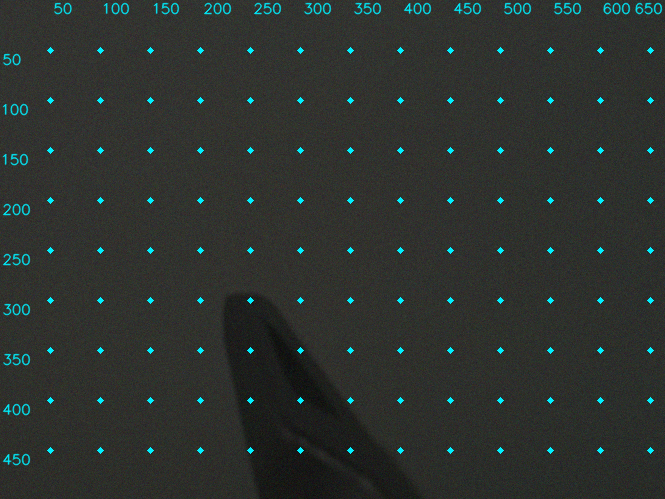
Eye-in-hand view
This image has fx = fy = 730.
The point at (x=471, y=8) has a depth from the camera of 72.1 centimetres.
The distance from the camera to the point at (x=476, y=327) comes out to 77.2 centimetres.
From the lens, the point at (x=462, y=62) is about 73.1 centimetres away.
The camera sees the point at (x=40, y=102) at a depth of 73.9 centimetres.
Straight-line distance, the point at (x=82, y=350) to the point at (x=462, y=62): 48.4 centimetres.
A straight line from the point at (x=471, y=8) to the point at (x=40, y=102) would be 42.7 centimetres long.
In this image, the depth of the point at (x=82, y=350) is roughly 78.7 centimetres.
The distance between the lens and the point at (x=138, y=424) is 80.0 centimetres.
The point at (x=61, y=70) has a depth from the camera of 73.4 centimetres.
